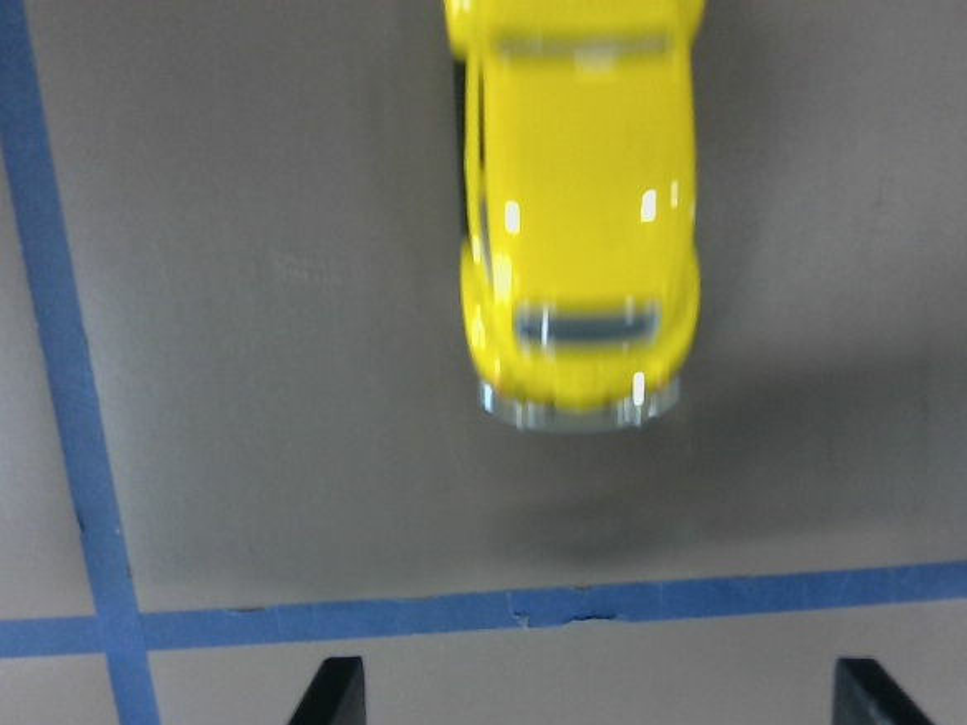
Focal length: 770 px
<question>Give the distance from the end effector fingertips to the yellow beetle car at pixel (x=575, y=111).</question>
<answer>approximately 4.3 in</answer>
